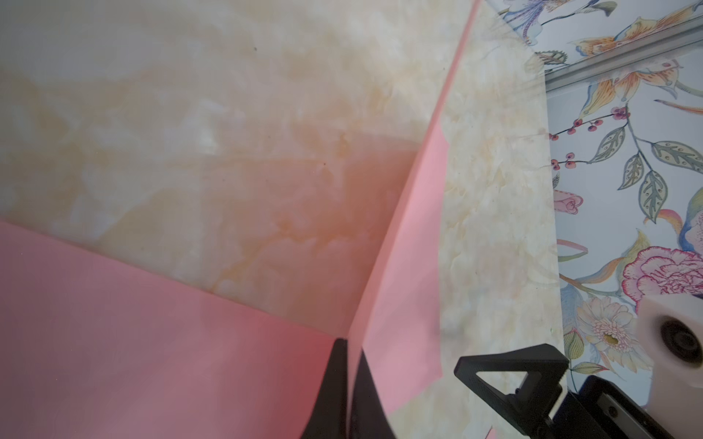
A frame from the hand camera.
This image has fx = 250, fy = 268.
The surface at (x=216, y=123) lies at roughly 0.11 meters from the camera.
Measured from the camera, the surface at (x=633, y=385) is 0.51 meters away.
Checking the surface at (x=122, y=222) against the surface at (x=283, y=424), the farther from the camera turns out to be the surface at (x=283, y=424).
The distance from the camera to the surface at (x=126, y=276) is 0.09 meters.
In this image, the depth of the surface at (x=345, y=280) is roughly 0.15 meters.
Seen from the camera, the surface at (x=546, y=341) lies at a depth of 0.43 meters.
